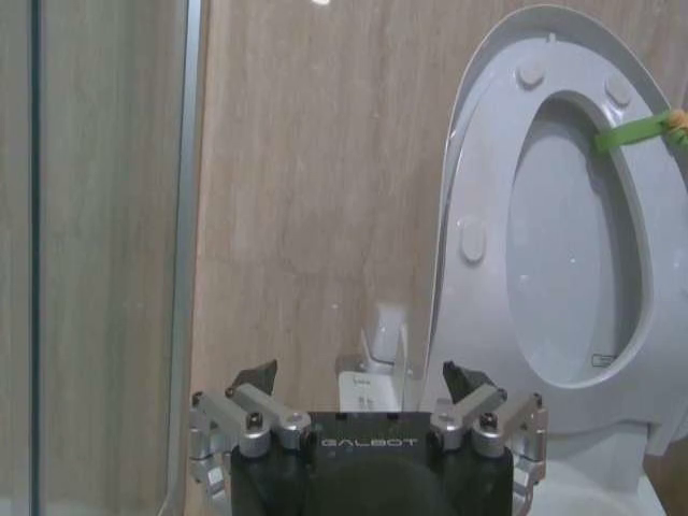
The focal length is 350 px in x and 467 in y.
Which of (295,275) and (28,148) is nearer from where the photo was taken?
(28,148)

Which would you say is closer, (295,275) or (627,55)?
(627,55)

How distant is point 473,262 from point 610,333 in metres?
0.272

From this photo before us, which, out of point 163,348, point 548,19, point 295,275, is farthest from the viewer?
point 295,275

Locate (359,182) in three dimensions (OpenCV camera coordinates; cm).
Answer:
(2.6, -12.9, 74.3)

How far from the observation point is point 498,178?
462mm

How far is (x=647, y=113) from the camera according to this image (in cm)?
51.7

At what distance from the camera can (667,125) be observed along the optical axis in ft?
1.676

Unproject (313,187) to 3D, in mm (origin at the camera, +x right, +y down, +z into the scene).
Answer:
(-72, -120, 738)

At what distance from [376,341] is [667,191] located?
18.76 inches

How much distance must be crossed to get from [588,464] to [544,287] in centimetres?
20.7

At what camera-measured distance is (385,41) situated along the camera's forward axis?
28.10 inches

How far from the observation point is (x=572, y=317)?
1.695 ft

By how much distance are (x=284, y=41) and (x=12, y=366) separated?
1.932 feet

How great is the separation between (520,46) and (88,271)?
2.086 ft

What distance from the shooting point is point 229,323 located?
0.747 meters

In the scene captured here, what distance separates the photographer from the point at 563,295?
514mm

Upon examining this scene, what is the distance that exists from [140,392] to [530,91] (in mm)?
732

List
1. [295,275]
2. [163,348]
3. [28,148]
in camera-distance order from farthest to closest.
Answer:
[295,275] → [163,348] → [28,148]

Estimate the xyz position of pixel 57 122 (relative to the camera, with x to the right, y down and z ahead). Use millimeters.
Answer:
(-284, -104, 339)

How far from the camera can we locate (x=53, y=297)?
0.355 metres

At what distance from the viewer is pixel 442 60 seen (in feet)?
2.372

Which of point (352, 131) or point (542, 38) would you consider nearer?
point (542, 38)
